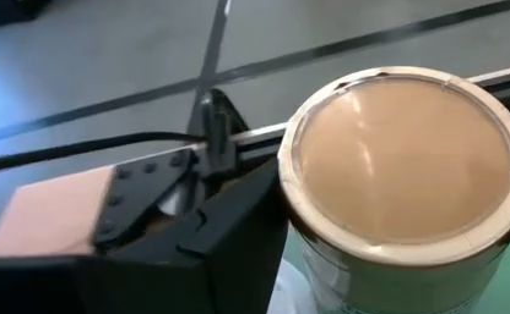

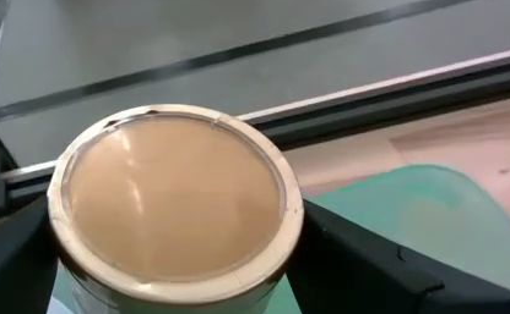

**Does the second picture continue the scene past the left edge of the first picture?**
No.

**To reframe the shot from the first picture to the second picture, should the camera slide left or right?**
Right.

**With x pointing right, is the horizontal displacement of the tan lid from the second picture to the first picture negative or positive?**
Positive.

